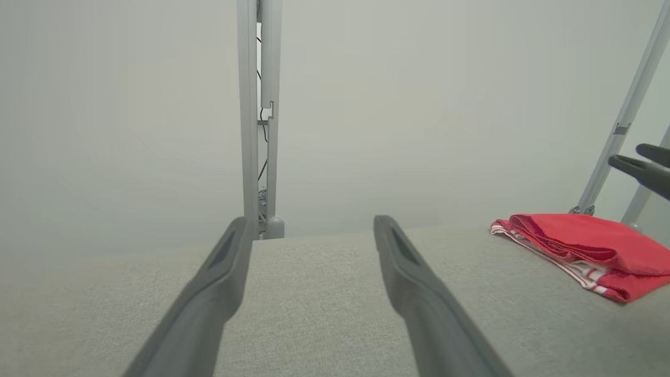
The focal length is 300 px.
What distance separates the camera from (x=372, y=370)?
218 mm

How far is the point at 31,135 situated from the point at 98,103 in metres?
0.128

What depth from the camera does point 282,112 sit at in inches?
24.19

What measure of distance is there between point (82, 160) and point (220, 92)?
279 mm

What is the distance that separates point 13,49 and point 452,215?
96.8 centimetres

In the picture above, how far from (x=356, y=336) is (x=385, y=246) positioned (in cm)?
18.7

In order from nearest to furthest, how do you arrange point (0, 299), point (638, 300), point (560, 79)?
point (0, 299) → point (638, 300) → point (560, 79)

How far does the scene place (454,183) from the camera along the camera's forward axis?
2.663ft

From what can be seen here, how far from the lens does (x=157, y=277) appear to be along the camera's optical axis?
0.297 meters

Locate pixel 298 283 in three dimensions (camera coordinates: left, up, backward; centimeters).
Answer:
(3.8, -9.7, -30.6)

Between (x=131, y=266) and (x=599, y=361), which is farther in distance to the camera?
(x=131, y=266)

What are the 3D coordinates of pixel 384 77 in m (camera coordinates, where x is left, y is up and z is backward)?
(-0.100, 0.230, -0.646)

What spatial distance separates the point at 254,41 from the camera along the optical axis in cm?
54.7

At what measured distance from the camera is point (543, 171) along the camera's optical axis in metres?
0.884

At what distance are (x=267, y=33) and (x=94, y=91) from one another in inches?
12.23

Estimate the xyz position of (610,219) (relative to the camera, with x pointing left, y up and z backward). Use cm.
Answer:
(-85.0, -9.5, -95.1)

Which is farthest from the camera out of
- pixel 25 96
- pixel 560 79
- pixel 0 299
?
pixel 560 79

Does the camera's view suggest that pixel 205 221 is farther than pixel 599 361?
Yes

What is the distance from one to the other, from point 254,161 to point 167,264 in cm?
33.5

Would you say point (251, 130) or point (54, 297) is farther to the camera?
point (251, 130)

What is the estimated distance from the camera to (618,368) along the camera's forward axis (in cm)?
24.1

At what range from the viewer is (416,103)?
0.690m

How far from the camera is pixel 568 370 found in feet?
0.773
